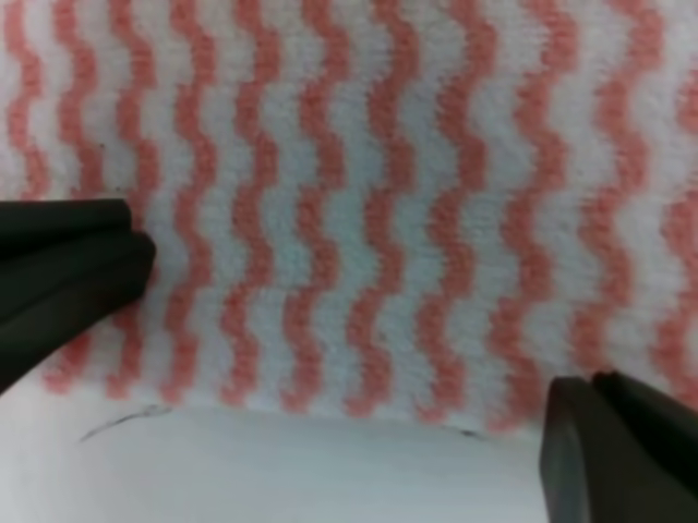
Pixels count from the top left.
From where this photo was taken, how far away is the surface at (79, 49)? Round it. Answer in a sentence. That's 0.12 m.
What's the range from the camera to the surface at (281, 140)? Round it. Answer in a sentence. It's about 0.11 m away.
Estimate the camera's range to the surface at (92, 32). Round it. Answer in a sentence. I'd estimate 0.12 m.
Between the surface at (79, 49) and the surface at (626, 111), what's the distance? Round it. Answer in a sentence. It's about 0.09 m.
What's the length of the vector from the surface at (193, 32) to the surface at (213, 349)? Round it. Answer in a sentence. It comes to 0.05 m.
